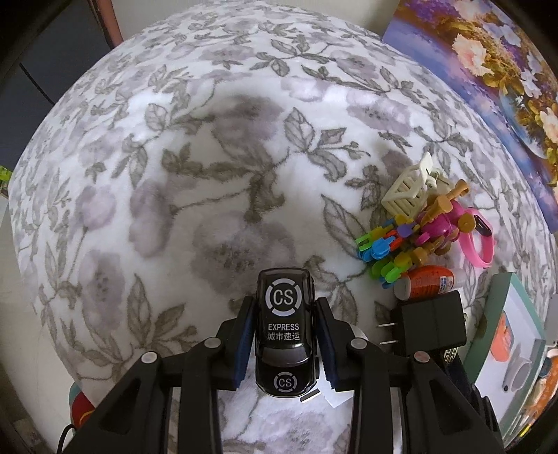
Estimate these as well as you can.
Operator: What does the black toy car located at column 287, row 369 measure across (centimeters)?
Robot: 2.8 cm
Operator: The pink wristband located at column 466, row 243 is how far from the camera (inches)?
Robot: 5.8 in
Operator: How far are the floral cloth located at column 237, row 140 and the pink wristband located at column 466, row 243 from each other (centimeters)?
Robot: 22.7 cm
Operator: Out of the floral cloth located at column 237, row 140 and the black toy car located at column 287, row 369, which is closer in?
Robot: the black toy car
